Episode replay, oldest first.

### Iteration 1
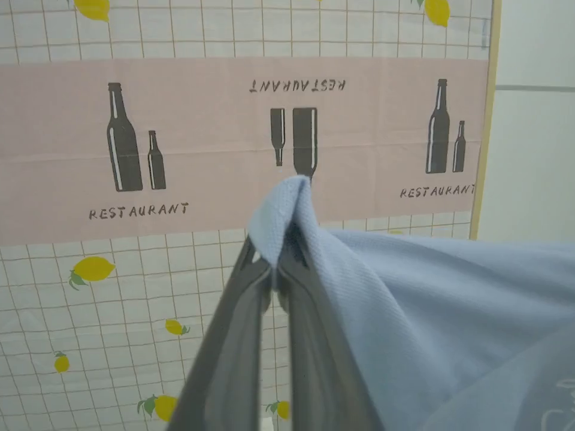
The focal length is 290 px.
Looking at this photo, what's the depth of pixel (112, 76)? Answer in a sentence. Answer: The range from the camera to pixel (112, 76) is 419 mm.
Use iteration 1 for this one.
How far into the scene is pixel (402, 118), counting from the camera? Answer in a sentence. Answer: Seen from the camera, pixel (402, 118) lies at a depth of 541 mm.

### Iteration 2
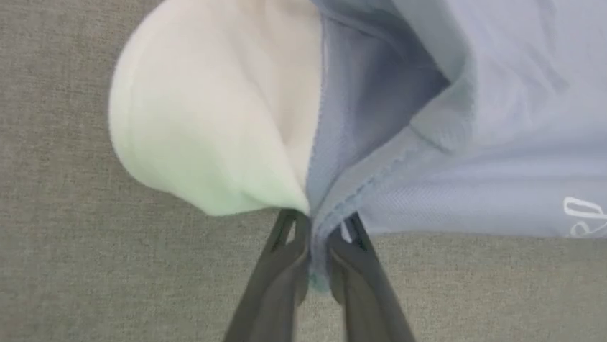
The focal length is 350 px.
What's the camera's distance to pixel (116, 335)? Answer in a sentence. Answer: Seen from the camera, pixel (116, 335) lies at a depth of 148 mm.

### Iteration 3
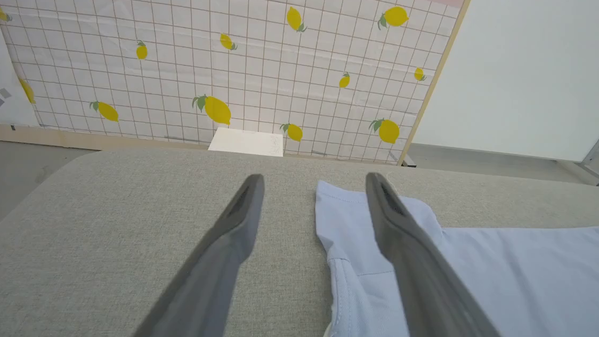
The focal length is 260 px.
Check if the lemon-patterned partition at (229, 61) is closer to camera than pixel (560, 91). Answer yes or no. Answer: yes
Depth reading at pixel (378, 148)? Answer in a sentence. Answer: The distance from the camera to pixel (378, 148) is 908 mm.

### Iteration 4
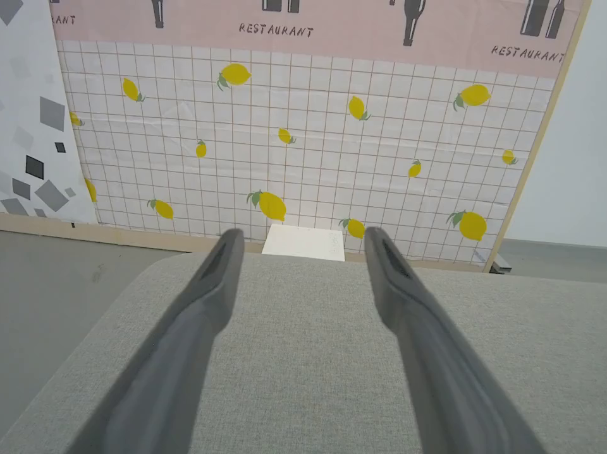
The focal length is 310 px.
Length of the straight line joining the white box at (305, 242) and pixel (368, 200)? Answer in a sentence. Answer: The Euclidean distance from the white box at (305, 242) to pixel (368, 200) measures 208 mm.
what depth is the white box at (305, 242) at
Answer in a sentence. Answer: Relative to the camera, the white box at (305, 242) sits at a depth of 837 mm.

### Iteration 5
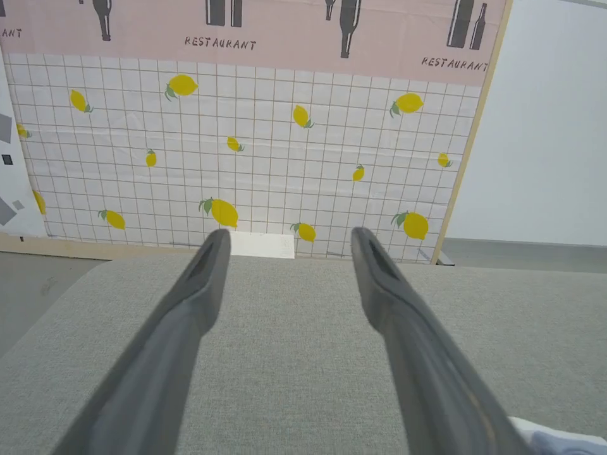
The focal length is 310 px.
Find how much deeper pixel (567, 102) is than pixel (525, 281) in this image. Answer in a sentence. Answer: The range offset of pixel (567, 102) beyond pixel (525, 281) is 525 mm.
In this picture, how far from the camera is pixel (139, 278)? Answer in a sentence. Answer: The camera sees pixel (139, 278) at a depth of 366 mm.
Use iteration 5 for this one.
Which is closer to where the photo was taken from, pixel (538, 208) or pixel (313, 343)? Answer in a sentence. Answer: For pixel (538, 208) versus pixel (313, 343), closer to the camera is pixel (313, 343).
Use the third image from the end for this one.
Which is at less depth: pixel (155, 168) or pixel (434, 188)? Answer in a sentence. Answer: Comparing pixel (155, 168) and pixel (434, 188), the smaller distance from the camera belongs to pixel (155, 168).

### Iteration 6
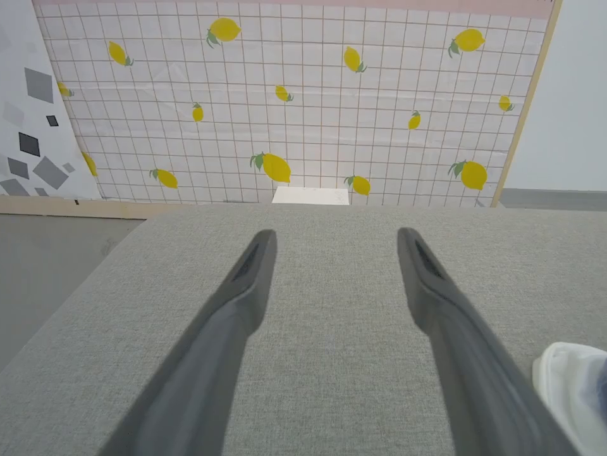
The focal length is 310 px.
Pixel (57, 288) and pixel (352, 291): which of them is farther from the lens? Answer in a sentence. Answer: Between pixel (352, 291) and pixel (57, 288), the one that lies farther from the camera is pixel (57, 288).
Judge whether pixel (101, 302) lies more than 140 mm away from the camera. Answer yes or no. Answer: yes
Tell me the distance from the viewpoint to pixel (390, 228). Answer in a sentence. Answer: Along the camera's viewing axis, pixel (390, 228) is 355 mm out.
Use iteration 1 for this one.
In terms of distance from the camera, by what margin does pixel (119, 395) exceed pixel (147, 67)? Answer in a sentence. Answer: Seen from the camera, pixel (119, 395) lies further off than pixel (147, 67) by about 136 mm.
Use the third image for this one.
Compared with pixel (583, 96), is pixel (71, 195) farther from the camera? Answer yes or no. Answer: no
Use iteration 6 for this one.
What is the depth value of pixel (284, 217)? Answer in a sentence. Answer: Measured from the camera, pixel (284, 217) is 385 mm away.
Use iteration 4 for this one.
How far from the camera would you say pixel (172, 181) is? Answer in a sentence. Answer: The estimated depth of pixel (172, 181) from the camera is 851 mm.
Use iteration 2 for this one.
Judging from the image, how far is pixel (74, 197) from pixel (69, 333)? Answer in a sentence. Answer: Going straight from pixel (74, 197) to pixel (69, 333) covers 56 mm.
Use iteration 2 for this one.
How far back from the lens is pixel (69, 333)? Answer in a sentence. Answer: Looking through the camera, pixel (69, 333) is about 142 mm away.
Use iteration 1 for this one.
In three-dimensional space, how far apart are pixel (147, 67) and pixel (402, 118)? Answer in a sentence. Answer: The straight-line distance between pixel (147, 67) and pixel (402, 118) is 441 mm.
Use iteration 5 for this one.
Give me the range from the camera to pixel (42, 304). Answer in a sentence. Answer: The distance from the camera to pixel (42, 304) is 741 mm.
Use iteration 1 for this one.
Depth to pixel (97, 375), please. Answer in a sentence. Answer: The estimated depth of pixel (97, 375) from the camera is 542 mm.
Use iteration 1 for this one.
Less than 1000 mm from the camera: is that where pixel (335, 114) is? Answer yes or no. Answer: yes
